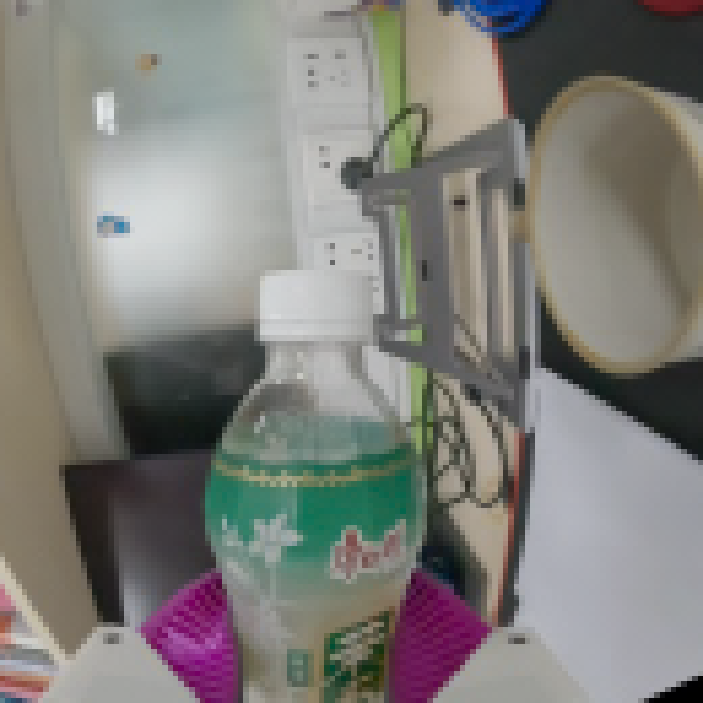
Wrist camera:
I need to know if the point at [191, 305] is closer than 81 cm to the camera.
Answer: yes
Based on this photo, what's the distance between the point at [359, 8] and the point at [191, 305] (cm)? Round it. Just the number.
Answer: 38
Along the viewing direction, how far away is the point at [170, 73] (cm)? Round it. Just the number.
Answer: 44
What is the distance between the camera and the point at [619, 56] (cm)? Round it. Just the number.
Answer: 17
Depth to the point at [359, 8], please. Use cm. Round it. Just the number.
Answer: 38
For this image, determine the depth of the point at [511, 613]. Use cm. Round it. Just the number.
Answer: 39
